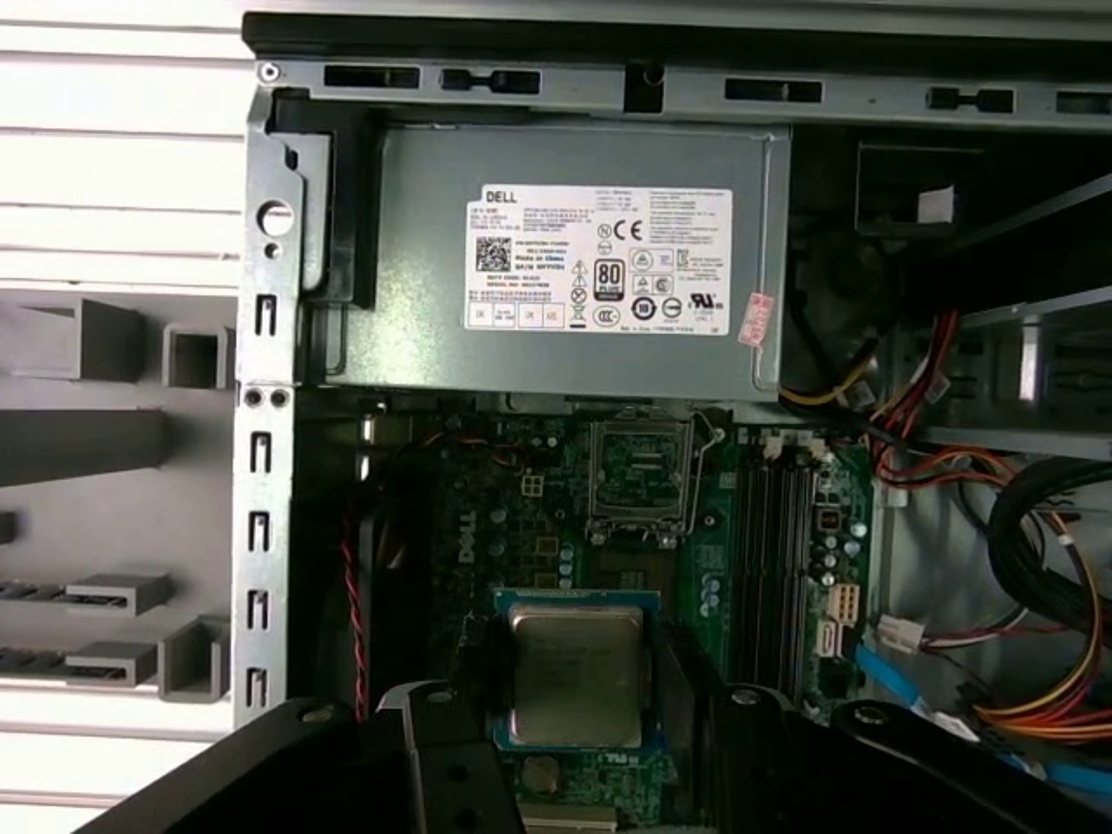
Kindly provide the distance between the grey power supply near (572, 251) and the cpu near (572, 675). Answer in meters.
about 0.117m
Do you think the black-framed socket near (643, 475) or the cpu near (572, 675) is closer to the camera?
the cpu
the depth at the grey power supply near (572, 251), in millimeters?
about 202mm
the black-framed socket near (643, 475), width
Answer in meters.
about 0.049m
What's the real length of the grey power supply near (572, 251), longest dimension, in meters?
about 0.118m
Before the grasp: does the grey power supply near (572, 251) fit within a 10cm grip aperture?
yes
